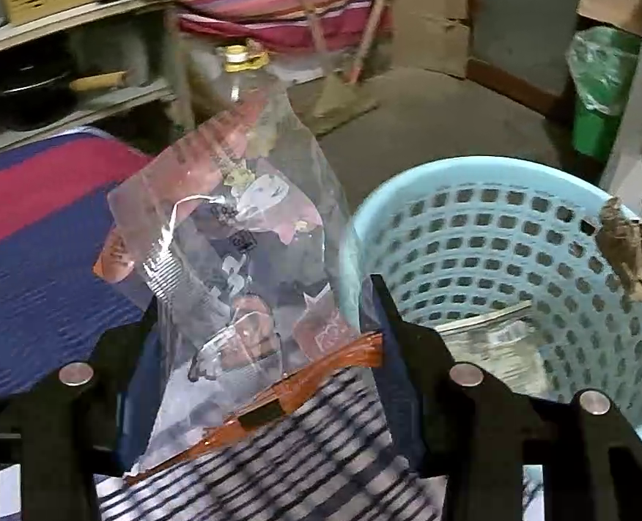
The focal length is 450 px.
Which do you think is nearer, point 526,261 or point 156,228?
point 156,228

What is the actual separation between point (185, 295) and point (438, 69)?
1.781 m

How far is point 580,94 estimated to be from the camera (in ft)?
2.962

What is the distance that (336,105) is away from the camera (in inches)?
53.51

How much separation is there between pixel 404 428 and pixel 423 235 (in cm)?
29.4

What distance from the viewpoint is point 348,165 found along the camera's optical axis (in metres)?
1.224

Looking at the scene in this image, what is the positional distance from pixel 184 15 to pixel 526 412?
1.262 metres

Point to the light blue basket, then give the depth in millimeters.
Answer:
(519, 181), 345 millimeters

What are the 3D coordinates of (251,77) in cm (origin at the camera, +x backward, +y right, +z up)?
(-105.8, -17.0, 45.6)

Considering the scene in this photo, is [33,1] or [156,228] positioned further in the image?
[33,1]

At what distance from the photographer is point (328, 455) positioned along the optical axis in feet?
0.615

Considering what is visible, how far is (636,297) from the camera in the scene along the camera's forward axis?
0.534 ft

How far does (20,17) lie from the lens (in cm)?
54.0

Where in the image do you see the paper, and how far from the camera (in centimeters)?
[636,254], 15.5 centimeters

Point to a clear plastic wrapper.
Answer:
(226,225)

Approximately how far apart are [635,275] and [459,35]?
64.25 inches

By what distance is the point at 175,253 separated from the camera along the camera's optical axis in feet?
0.326

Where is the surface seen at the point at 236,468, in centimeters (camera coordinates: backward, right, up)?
(-18.6, -3.5, -9.5)

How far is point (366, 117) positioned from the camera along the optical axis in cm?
139.9
